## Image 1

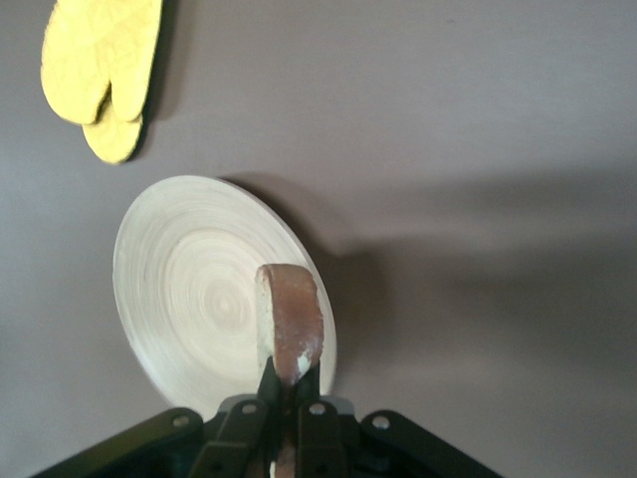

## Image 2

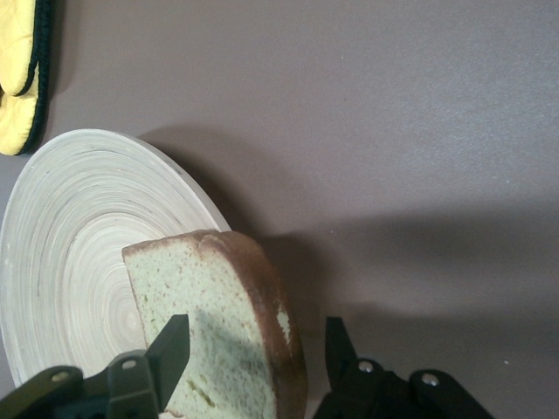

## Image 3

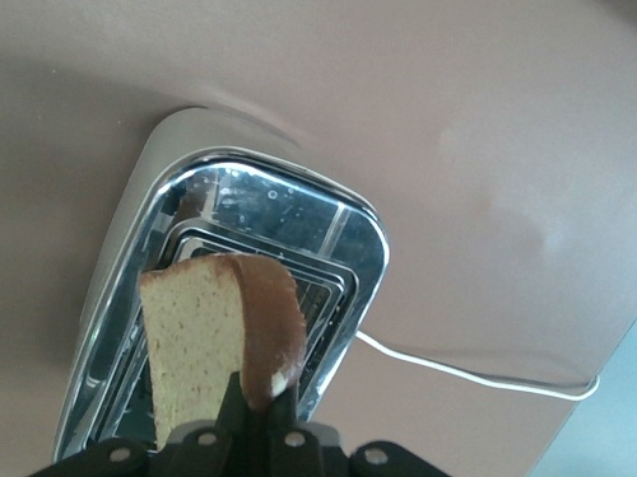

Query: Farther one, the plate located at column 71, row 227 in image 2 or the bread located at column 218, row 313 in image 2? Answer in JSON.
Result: {"result": "plate"}
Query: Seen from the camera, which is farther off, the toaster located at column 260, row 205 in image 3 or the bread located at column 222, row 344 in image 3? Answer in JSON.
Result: {"result": "toaster"}
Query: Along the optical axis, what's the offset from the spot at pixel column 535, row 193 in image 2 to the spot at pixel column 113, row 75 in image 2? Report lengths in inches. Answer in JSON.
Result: {"result_in": 5.0}
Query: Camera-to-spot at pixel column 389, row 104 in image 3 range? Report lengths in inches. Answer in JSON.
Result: {"result_in": 18.2}
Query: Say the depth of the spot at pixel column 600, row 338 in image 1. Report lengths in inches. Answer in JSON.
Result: {"result_in": 11.1}
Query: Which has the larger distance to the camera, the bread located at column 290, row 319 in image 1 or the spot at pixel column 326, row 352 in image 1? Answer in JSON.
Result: {"result": "spot at pixel column 326, row 352 in image 1"}
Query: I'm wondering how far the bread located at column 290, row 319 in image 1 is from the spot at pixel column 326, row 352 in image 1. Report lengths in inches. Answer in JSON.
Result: {"result_in": 7.9}
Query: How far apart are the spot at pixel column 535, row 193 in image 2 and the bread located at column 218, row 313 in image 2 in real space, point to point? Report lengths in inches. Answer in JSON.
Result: {"result_in": 5.8}
